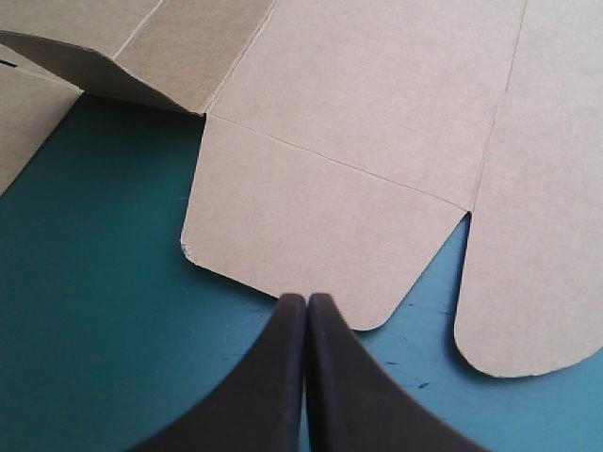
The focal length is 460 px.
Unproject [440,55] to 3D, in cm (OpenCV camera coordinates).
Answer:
(10.6, -11.3, 35.6)

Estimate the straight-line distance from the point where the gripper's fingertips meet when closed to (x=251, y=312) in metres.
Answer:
0.141

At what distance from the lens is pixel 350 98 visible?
1.091 ft

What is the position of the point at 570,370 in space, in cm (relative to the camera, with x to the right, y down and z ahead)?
(13.8, 8.5, 24.1)

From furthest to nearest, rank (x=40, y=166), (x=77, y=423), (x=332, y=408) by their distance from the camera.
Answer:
(x=40, y=166)
(x=77, y=423)
(x=332, y=408)

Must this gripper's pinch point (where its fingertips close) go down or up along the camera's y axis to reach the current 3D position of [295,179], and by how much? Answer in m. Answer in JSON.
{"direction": "up", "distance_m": 0.048}

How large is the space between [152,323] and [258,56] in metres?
0.208

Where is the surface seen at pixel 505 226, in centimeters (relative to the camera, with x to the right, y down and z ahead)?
(12.4, 1.3, 28.3)

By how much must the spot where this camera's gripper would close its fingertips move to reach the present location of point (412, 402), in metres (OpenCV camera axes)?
(0.016, -0.001, -0.049)

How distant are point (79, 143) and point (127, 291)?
115mm

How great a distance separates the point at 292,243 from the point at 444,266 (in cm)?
8.8

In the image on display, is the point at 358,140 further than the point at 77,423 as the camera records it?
Yes

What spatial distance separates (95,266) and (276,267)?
105mm

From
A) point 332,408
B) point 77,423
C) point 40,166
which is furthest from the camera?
point 40,166

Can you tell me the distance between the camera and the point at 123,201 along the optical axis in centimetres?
29.3

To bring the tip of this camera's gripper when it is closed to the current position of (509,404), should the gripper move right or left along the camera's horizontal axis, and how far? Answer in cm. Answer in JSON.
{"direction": "right", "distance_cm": 10.2}

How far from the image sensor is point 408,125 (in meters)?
0.321

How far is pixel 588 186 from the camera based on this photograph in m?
0.299

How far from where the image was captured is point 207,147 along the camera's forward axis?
31.0cm

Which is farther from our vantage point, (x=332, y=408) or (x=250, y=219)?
(x=250, y=219)

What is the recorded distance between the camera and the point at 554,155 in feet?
1.020

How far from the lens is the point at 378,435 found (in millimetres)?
63

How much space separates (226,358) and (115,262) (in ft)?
0.287

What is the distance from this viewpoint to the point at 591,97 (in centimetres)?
33.8

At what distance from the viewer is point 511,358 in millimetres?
243

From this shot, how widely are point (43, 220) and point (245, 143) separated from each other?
0.132 meters
